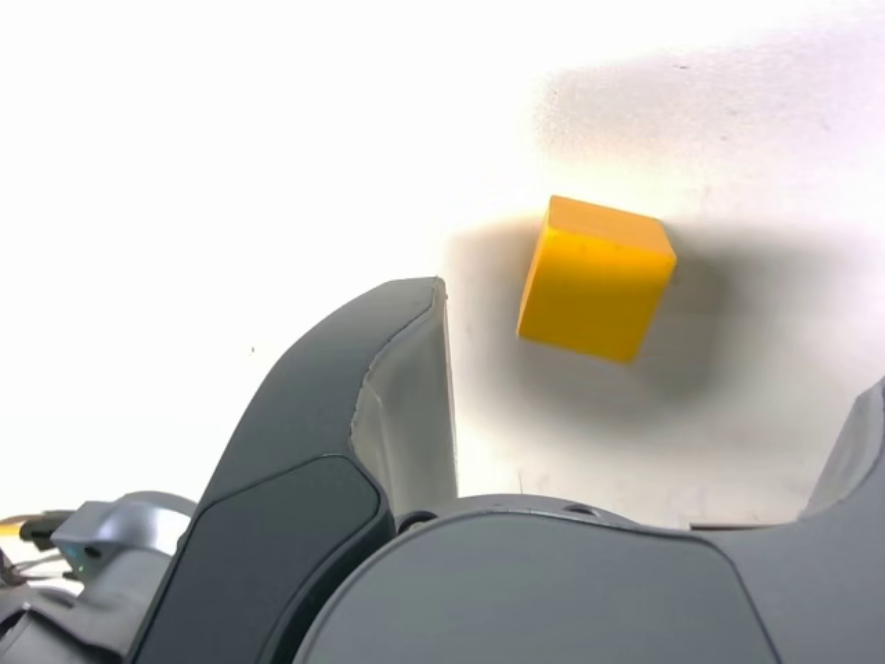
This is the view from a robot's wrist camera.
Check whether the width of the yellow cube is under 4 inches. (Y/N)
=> Y.
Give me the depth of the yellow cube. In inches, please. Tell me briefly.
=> That's 6.4 inches.
